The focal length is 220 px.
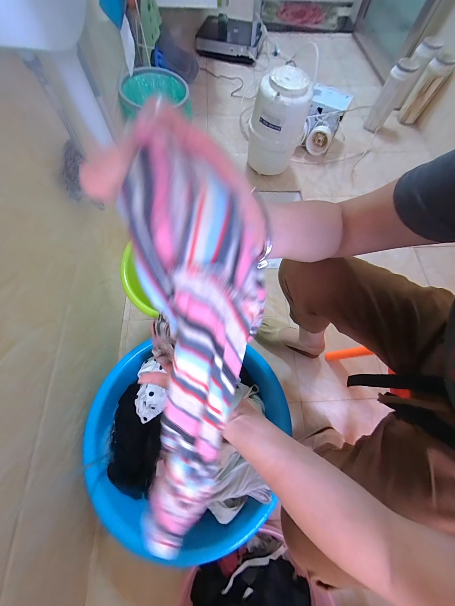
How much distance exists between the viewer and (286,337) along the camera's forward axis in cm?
72.4

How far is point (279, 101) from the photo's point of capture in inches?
30.99

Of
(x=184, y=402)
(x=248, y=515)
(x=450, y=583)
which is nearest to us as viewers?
(x=184, y=402)

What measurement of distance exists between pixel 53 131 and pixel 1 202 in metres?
0.275

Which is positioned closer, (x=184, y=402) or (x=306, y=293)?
(x=184, y=402)

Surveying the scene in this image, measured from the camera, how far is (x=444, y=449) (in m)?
0.338

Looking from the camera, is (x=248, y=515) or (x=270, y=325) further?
(x=270, y=325)

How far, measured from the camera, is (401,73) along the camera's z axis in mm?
1022

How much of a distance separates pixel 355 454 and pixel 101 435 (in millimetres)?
553

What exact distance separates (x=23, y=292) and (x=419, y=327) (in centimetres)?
72.3

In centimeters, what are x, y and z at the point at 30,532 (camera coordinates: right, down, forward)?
(-37.5, 43.8, 41.4)

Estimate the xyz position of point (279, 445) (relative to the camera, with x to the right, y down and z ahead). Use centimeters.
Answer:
(6.5, 17.7, 27.0)

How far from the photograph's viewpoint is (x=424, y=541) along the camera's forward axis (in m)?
0.198

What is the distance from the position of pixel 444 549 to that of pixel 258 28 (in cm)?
223.9

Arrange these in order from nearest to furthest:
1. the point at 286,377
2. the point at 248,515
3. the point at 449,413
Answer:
the point at 449,413 < the point at 248,515 < the point at 286,377

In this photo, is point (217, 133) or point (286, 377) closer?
point (286, 377)

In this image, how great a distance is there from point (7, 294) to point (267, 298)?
2.318 ft

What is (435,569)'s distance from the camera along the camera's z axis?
181 mm

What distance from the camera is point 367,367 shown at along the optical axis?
0.746m

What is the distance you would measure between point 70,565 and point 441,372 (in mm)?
975

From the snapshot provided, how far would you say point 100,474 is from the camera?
0.506 meters

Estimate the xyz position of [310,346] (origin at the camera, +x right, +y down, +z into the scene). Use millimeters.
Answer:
(259, 136, 684)

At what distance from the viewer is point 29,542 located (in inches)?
16.26
